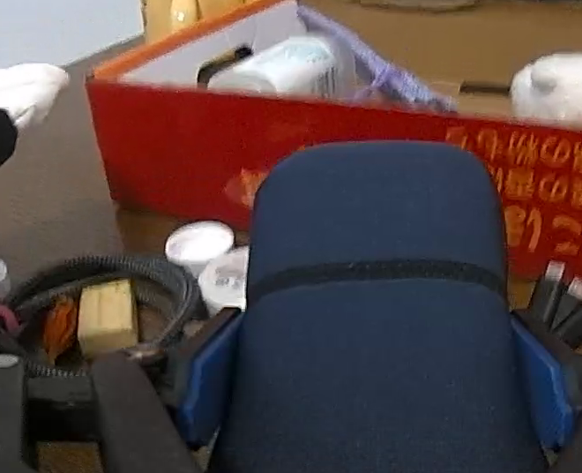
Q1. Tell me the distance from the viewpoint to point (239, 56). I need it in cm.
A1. Approx. 40.9 cm.

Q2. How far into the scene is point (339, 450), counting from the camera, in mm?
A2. Approx. 95 mm.

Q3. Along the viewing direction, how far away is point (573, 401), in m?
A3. Approx. 0.085 m.

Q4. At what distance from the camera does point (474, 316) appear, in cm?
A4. Approx. 10.8 cm.

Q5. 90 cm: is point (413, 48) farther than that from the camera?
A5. No.

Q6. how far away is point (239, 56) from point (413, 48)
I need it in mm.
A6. Approx. 129 mm.

